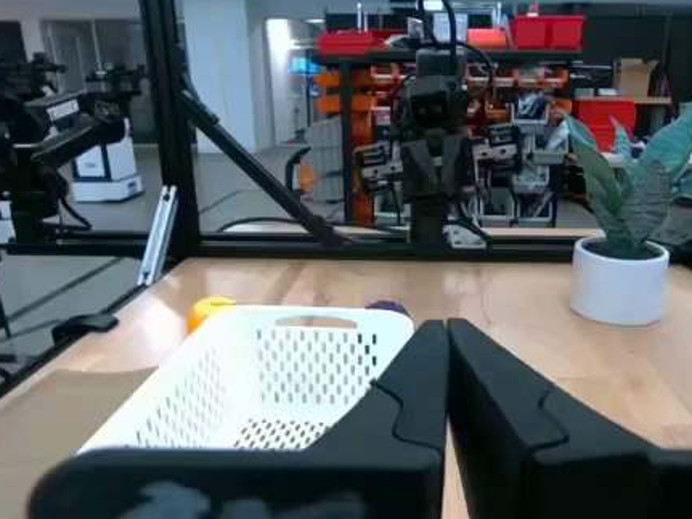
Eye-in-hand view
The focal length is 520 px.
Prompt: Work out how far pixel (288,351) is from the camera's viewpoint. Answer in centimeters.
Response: approximately 40.5 centimeters

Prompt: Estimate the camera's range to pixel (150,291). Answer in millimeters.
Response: approximately 663 millimeters

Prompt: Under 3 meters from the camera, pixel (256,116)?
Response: nope

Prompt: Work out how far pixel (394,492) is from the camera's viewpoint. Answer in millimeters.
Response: approximately 34 millimeters

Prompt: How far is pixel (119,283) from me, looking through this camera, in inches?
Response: approximately 118.7 inches

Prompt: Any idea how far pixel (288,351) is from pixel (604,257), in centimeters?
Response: approximately 34.3 centimeters

